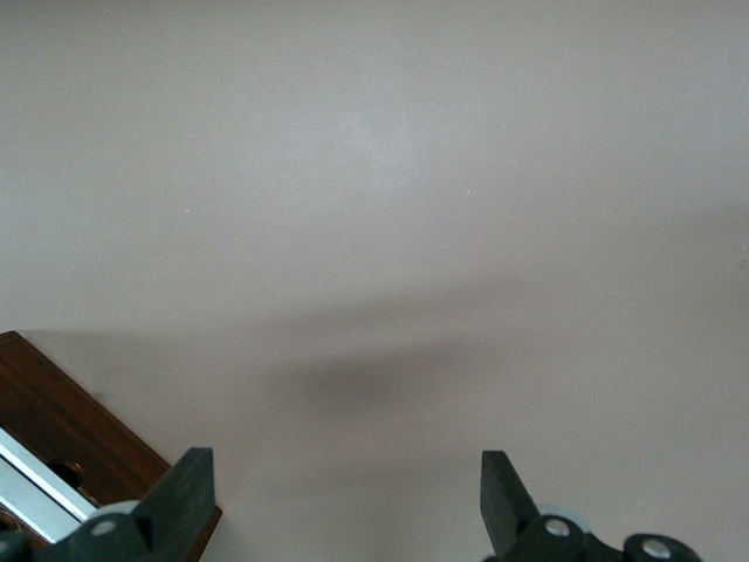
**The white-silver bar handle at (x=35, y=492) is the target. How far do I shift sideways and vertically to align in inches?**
That's 12.3 inches left and 7.3 inches down.

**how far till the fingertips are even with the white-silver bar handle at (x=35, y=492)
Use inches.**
About 9.5 inches along the axis.

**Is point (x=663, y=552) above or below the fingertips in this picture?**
In the picture, point (x=663, y=552) is below the fingertips.

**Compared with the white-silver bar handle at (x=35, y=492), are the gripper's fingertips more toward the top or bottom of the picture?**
The gripper's fingertips are closer to the top edge than the white-silver bar handle at (x=35, y=492).

